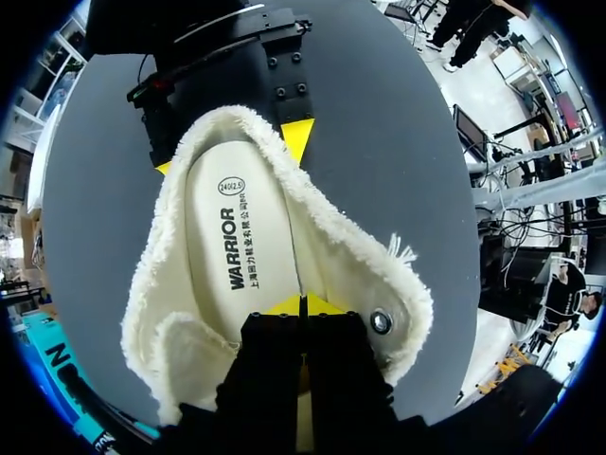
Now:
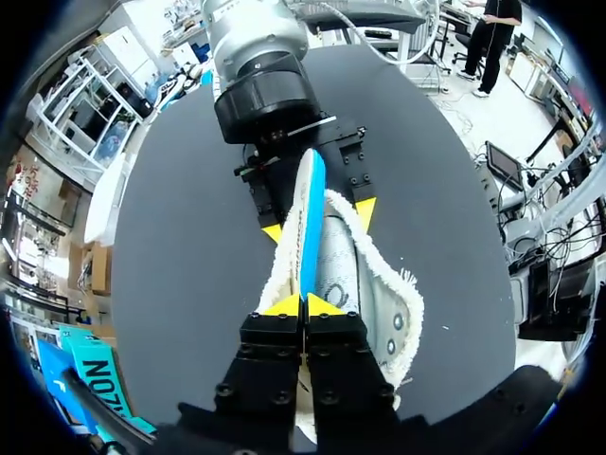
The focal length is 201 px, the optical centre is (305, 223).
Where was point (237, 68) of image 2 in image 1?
out of view
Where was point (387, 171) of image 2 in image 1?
[336, 93]
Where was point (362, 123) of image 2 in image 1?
[311, 40]
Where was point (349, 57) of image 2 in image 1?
out of view
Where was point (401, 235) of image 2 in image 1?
[346, 178]
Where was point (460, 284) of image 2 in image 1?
[422, 254]
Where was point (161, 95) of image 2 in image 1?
out of view
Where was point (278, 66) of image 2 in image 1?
out of view
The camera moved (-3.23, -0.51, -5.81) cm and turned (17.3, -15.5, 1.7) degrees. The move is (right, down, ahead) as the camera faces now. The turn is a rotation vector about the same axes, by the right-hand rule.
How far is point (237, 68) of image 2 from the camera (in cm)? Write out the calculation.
Same point in image 1: out of view, so can't triangulate
Estimated depth ≈ 13.6 cm
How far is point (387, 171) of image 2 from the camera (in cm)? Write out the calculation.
Same point in image 1: (336, 93)
Lens distortion: too large to triangulate
Estimated depth ≈ 22.2 cm
